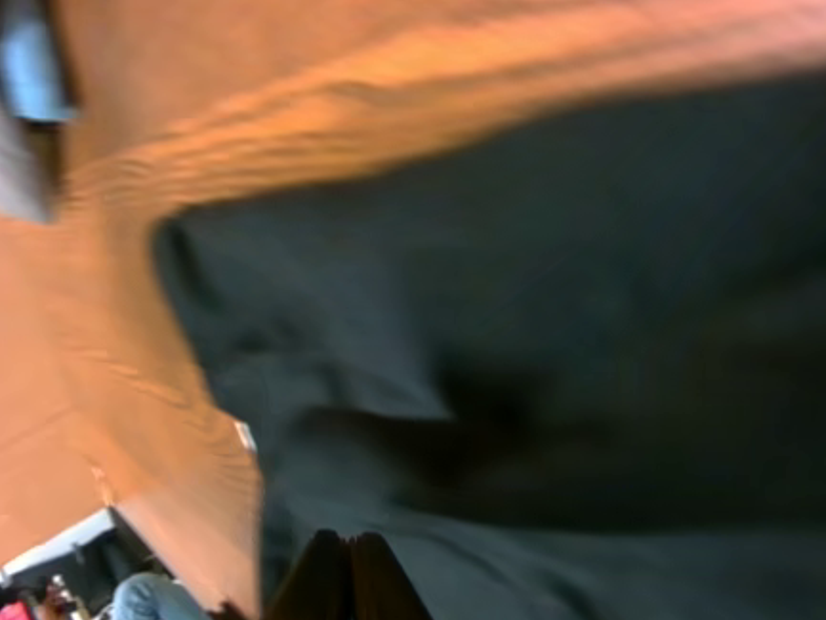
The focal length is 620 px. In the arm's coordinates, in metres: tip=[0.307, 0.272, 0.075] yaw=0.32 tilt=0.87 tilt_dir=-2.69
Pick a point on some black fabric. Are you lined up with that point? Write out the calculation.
Black fabric: at (577, 346)
Spot straight below the gripper: (630, 366)
Offset right in the picture ≈ -0.014 m
Offset up in the picture ≈ -0.002 m
Picture right, in the arm's axes = (cos(yaw), sin(yaw)) = (cos(0.32), sin(0.32)) = (0.949, 0.315)
Picture up, in the arm's axes = (-sin(yaw), cos(yaw)) = (-0.315, 0.949)
Move = offset right × picture right + offset up × picture up = -0.014 × (0.949, 0.315) + (-0.002) × (-0.315, 0.949) = (-0.013, -0.006) m
Goal = tip + move = (0.307, 0.272) + (-0.013, -0.006) = (0.294, 0.266) m
Length of the move = √((-0.013)² + (-0.006)²) = 0.014 m
Lined up (within 0.02 m)? 0.014 < 0.02, so yes
